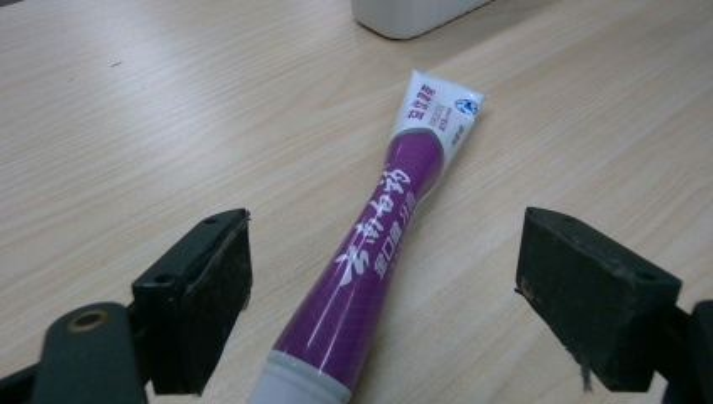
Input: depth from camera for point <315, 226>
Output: 17.3 cm
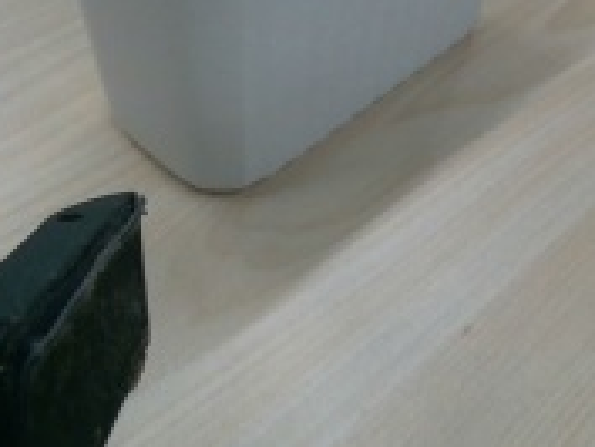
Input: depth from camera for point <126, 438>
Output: 18.6 cm
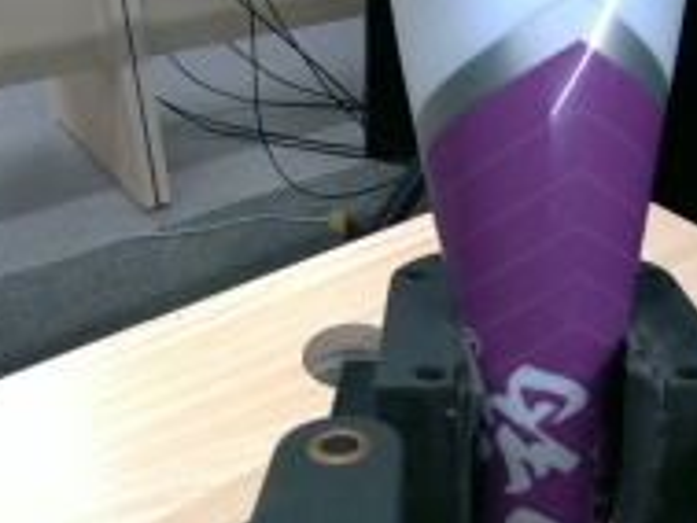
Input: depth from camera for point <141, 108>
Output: 162.8 cm
